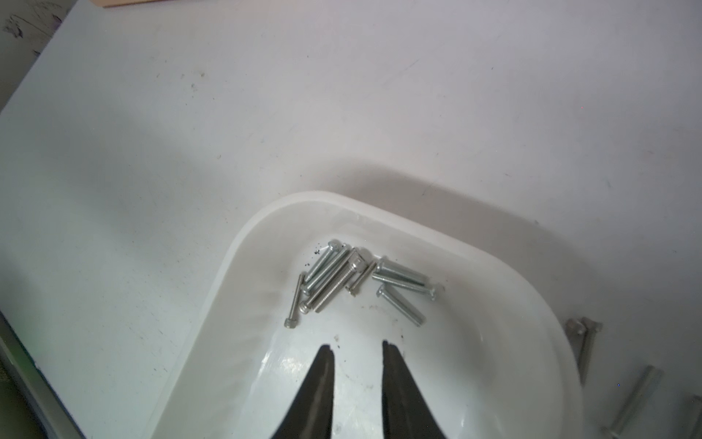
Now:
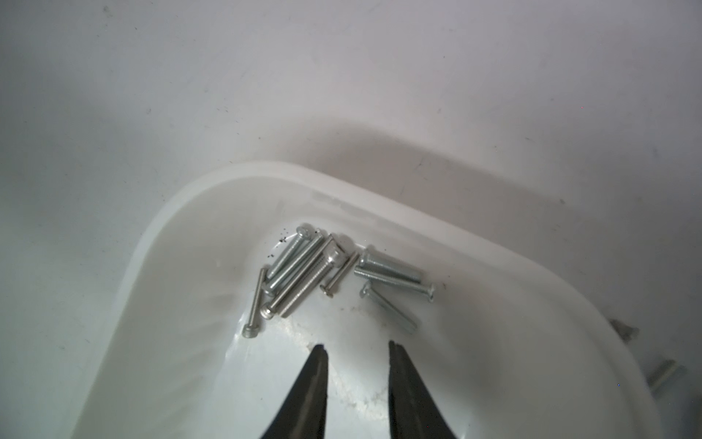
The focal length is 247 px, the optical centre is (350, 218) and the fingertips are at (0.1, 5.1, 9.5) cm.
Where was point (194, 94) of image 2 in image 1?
[253, 144]
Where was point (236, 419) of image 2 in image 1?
[275, 396]
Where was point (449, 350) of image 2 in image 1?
[447, 342]
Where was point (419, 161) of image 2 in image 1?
[422, 192]
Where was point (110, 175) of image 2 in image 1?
[188, 204]
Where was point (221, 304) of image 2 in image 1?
[269, 301]
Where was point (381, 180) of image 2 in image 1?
[394, 206]
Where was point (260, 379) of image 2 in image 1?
[295, 362]
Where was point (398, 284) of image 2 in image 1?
[406, 286]
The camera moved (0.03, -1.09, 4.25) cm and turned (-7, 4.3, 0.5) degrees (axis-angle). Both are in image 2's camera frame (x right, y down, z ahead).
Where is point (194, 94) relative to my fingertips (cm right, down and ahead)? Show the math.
In image 1: (253, 144)
Lens distortion: small
Corrected for the turn = (253, 144) rotated by (7, -4.3, -0.5) degrees = (225, 107)
Shift in x = 225 − 194 = 31 px
Pixels from centre = 225 − 350 = -125 px
Depth = (focal length × move right − pixels from centre × move ahead) ÷ shift = (247 × 0.03 − (-125) × 4.25) ÷ 31 = (7.41 − (-531.25)) ÷ 31 = 538.66 ÷ 31 = 17.4 cm
Right of the camera ≈ -11.1 cm
Down from the camera ≈ -8.2 cm
Offset = (right, down, depth) − fingertips = (-11.1, -8.2, 17.4) − (0.1, 5.1, 9.5) = (-11.2, -13.3, 7.9) cm
Between the fingers? no
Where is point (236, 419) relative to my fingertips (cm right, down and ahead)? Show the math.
In image 1: (275, 396)
Lens distortion: small
Corrected for the turn = (275, 396) rotated by (7, -4.3, -0.5) degrees = (262, 358)
Shift in y = 358 − 419 = -61 px
Pixels from centre = 358 − 218 = 140 px
Depth = (focal length × move down − pixels from centre × move ahead) ÷ shift = (247 × (-1.09) − 140 × 4.25) ÷ (-61) = (-269.23 − 595) ÷ (-61) = -864.23 ÷ (-61) = 14.2 cm
Right of the camera ≈ -6.6 cm
Down from the camera ≈ 10.8 cm
Offset = (right, down, depth) − fingertips = (-6.6, 10.8, 14.2) − (0.1, 5.1, 9.5) = (-6.7, 5.7, 4.7) cm
Between the fingers? no
